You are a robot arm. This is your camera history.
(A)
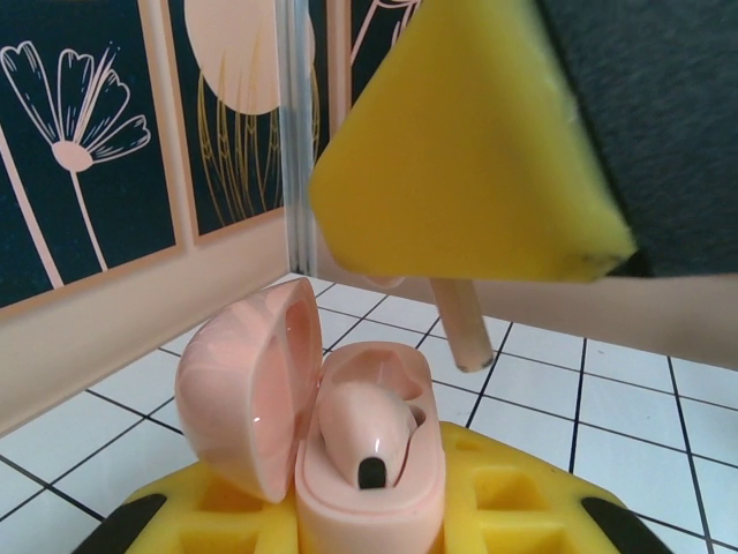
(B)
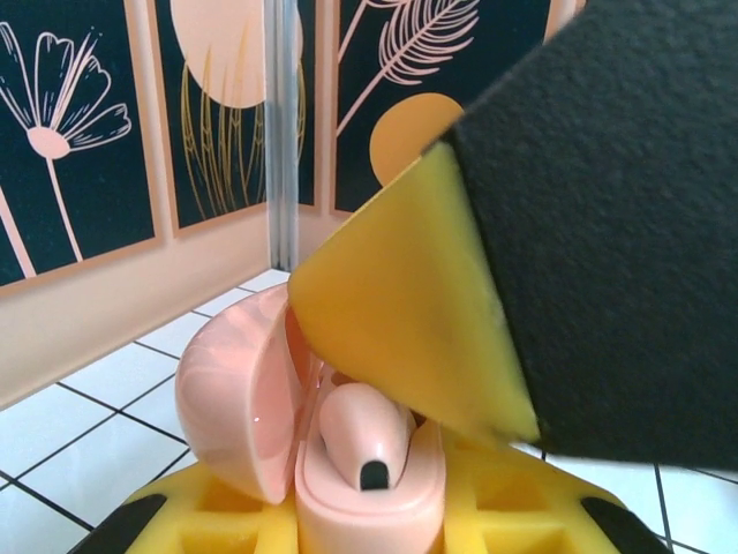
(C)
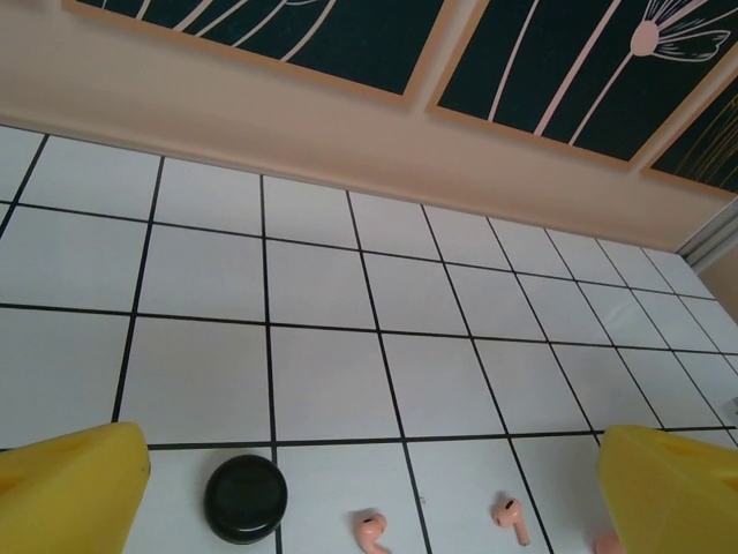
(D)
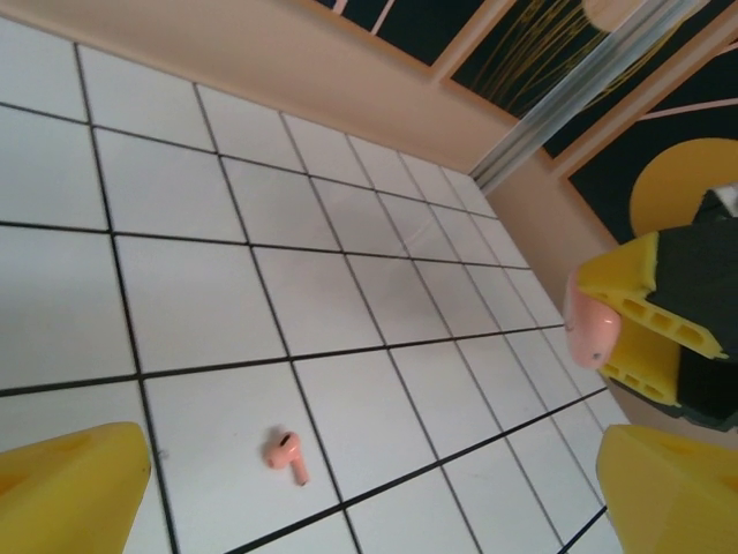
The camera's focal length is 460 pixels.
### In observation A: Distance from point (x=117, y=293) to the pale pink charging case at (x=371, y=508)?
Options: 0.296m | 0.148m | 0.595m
0.595m

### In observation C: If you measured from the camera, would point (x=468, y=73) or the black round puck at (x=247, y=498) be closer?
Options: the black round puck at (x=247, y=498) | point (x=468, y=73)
the black round puck at (x=247, y=498)

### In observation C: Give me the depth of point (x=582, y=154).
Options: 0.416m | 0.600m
0.600m

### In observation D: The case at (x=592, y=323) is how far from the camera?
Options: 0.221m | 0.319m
0.221m

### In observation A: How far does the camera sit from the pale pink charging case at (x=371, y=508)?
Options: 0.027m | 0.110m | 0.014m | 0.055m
0.055m

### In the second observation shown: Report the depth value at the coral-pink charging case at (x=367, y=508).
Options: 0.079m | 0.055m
0.055m

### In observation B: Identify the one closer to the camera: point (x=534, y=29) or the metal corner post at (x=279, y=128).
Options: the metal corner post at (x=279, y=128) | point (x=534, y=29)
point (x=534, y=29)

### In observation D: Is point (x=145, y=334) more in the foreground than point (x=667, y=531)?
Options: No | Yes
No

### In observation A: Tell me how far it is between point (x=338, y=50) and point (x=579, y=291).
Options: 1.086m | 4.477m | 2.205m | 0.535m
0.535m

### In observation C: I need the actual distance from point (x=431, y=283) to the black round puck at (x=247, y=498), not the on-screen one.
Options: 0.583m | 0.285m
0.285m

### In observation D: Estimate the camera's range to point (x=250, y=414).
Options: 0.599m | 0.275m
0.275m

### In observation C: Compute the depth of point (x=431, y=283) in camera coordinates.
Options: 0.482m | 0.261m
0.482m

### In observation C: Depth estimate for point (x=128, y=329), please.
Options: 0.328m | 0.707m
0.328m

